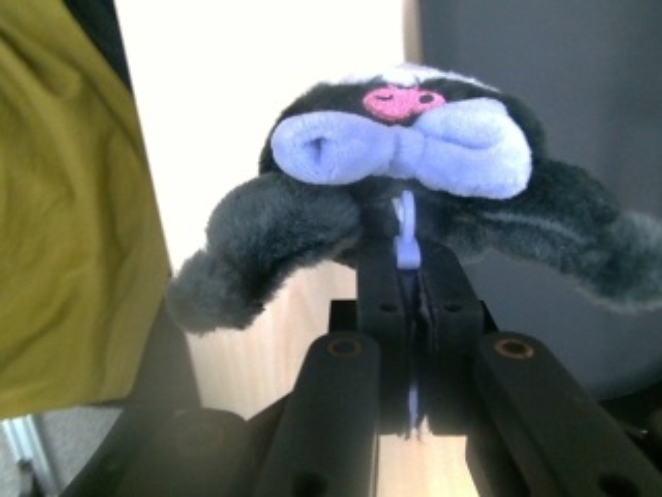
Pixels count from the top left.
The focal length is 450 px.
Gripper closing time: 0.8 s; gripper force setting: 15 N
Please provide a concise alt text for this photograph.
A dark plush toy with a lavender bow is held by a black robotic gripper.
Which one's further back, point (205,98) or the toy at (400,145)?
point (205,98)
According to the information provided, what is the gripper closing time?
0.8 seconds
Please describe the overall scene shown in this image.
A black gripper extends from the bottom of the frame and holds a dark, furry plush toy by a lavender loop. The toy has a lavender bow and a pink embroidered detail. Behind it are a pale, wood-toned surface, a dark grey area on the right and mustard-coloured fabric on the left.
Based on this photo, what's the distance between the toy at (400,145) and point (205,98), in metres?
0.19
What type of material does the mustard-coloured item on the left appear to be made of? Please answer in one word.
Fabric
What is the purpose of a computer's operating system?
An operating system manages a computer's hardware and provides services that allow other programs to run.
